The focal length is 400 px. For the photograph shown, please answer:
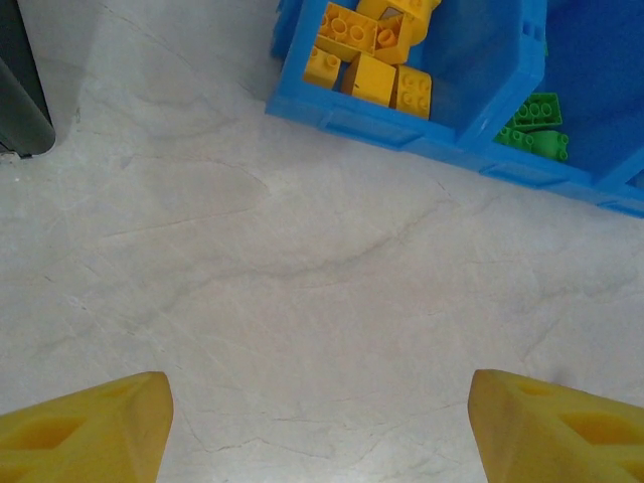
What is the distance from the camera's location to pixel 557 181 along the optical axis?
1.147 ft

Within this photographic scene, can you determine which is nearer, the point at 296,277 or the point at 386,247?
the point at 296,277

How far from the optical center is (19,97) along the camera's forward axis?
181 mm

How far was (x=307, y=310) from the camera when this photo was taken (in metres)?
0.30

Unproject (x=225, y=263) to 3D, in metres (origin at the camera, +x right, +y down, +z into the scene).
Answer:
(-0.065, 0.015, 0.285)

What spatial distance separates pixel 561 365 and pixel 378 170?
0.27 meters

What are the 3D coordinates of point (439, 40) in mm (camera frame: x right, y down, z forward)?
(107, -176, 342)

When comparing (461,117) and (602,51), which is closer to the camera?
(461,117)

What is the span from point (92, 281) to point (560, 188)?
15.47 inches

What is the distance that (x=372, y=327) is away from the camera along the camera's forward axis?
32.1 cm

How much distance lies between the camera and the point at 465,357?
0.35 metres

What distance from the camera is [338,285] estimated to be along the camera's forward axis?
1.031 feet

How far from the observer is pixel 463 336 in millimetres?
352

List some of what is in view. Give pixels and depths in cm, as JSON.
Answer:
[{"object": "bin", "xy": [403, 131], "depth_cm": 29.1}]

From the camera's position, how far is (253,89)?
0.999 feet

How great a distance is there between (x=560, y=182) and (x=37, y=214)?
40.8cm

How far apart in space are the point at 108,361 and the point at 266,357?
104 millimetres

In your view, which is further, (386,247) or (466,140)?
(386,247)
